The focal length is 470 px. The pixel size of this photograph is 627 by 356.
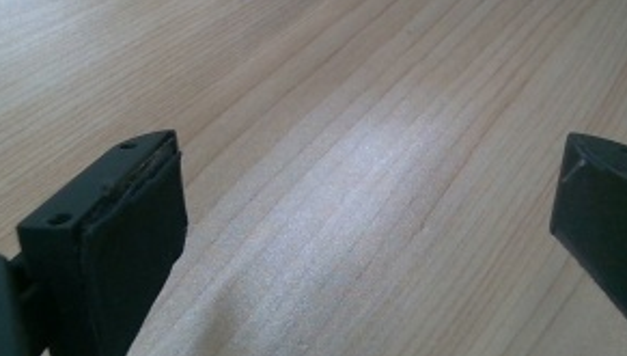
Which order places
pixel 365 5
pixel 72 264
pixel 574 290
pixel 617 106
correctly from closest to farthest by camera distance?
pixel 72 264, pixel 574 290, pixel 617 106, pixel 365 5

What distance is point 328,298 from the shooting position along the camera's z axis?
0.133 meters

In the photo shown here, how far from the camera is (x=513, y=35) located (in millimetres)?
186

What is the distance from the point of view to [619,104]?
0.168 meters

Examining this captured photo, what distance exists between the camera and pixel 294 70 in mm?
174

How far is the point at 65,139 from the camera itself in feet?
0.517

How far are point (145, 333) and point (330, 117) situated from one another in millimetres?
88

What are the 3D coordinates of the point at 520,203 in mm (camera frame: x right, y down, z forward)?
(67, 8, 147)

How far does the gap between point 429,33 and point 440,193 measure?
73mm

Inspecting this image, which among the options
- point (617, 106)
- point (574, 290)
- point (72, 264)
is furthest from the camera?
point (617, 106)

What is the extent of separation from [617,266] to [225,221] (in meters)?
0.103

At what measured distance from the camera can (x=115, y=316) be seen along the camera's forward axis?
0.077 metres

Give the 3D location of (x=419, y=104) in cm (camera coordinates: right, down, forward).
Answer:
(3.8, -2.7, 16.7)

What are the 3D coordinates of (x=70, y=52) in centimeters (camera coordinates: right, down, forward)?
(-9.0, -4.6, 17.7)

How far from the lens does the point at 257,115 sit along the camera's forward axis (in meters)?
0.164

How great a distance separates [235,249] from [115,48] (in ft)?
0.310

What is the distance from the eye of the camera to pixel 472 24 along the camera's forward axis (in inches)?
7.43

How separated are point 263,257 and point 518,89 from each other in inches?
4.43

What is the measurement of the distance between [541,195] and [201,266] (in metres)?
0.109

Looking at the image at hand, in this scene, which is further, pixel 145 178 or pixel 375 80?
pixel 375 80

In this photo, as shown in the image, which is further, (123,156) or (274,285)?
(274,285)

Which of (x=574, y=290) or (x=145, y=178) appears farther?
(x=574, y=290)

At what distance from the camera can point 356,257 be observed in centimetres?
13.8
